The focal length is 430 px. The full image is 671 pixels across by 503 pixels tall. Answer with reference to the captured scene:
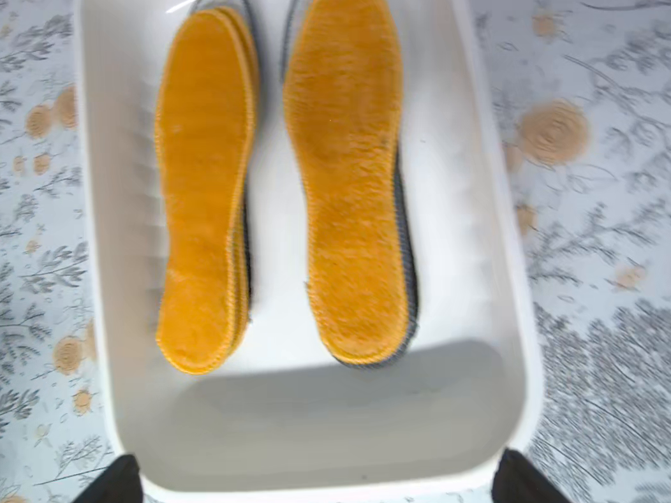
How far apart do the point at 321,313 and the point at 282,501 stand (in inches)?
3.77

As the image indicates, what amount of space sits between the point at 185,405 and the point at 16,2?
1.316 feet

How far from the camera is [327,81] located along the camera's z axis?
27.7 cm

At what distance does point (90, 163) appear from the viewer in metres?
0.27

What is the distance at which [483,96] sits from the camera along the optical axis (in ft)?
0.70

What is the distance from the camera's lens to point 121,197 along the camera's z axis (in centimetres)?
29.4

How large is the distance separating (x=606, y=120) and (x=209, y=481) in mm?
311

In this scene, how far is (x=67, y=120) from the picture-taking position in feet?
1.21

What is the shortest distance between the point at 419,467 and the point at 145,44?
1.113 feet

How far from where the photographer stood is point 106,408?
256 millimetres

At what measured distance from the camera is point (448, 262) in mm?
280

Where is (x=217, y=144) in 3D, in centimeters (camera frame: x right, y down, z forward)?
(-8.3, -7.0, 29.2)

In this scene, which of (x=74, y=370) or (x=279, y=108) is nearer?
(x=279, y=108)

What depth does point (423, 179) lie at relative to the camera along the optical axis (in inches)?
11.31

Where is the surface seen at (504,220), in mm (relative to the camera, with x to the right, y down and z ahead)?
(80, -14, 209)

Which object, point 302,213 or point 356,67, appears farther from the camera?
point 302,213

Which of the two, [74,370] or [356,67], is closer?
[356,67]

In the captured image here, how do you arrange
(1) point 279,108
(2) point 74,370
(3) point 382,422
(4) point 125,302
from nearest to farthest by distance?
(3) point 382,422 → (4) point 125,302 → (1) point 279,108 → (2) point 74,370

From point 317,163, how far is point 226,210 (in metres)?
0.07

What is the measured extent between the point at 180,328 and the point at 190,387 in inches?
2.14

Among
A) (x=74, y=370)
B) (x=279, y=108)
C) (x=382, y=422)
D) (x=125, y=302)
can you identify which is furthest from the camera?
(x=74, y=370)

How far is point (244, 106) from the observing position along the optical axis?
0.950ft

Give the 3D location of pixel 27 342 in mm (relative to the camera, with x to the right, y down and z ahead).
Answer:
(-271, 74, 364)
